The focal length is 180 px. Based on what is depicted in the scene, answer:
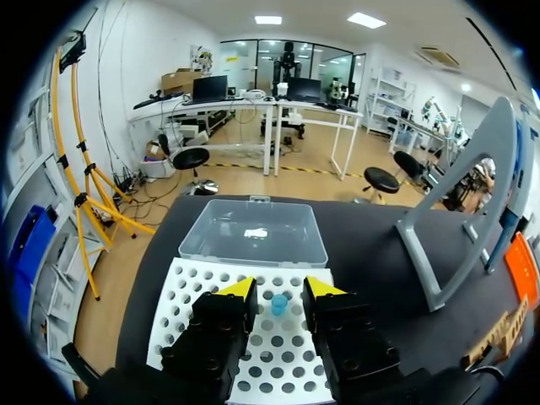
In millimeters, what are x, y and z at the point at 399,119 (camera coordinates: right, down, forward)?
(2091, -1596, 2289)

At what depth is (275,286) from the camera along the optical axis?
0.119 m

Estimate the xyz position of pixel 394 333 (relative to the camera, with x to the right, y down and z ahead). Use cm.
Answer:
(13.2, 14.0, 13.7)

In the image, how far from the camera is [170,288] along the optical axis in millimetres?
108

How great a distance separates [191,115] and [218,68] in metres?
2.906

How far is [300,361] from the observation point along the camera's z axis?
0.080 meters

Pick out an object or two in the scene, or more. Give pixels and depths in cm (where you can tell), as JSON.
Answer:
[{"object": "clear plastic box", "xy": [254, 232]}, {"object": "white perforated tip tray", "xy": [178, 315], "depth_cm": 9.3}]

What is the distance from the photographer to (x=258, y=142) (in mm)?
2486

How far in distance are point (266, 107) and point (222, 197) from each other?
4.284ft

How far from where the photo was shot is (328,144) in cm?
262.4

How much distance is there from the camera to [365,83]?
3275 mm

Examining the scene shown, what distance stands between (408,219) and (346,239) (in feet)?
0.389

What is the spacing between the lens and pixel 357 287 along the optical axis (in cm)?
18.6

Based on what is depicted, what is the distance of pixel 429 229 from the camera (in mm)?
265

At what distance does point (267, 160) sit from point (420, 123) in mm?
4669

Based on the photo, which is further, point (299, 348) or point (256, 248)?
point (256, 248)

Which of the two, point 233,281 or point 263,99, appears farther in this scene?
point 263,99

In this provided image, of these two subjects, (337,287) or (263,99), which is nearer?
(337,287)
